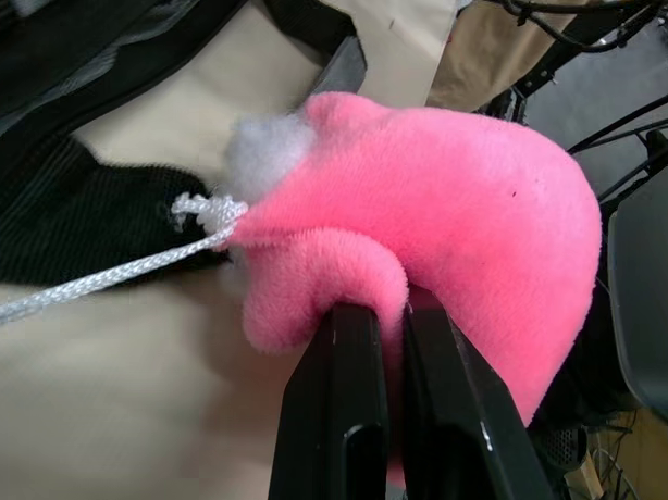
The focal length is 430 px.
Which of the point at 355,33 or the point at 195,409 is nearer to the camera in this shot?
the point at 195,409

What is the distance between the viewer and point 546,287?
8.9 centimetres

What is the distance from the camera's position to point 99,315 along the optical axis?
0.090 meters

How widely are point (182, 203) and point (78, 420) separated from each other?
4.7cm

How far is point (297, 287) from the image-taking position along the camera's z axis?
8.1 cm

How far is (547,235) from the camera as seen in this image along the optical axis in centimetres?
8.9

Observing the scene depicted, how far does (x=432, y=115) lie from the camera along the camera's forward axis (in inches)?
3.66

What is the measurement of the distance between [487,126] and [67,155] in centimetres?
9.2

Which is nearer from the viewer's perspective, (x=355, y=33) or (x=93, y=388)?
(x=93, y=388)

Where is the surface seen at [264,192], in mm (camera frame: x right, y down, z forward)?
(-14, -12, 89)

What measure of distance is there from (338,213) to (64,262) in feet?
0.190

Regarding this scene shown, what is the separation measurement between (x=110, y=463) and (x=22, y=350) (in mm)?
27

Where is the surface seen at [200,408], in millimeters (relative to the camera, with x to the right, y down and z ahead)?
(-28, 34, 91)

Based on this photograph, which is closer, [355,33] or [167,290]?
[167,290]

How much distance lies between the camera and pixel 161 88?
0.384 feet

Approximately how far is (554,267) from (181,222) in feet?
0.265

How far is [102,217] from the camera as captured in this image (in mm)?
94

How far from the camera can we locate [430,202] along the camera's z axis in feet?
0.298

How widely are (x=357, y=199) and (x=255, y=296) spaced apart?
0.095 ft

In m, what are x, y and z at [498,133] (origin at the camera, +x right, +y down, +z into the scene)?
(0.036, -0.025, 0.092)

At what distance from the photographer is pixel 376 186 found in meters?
0.090
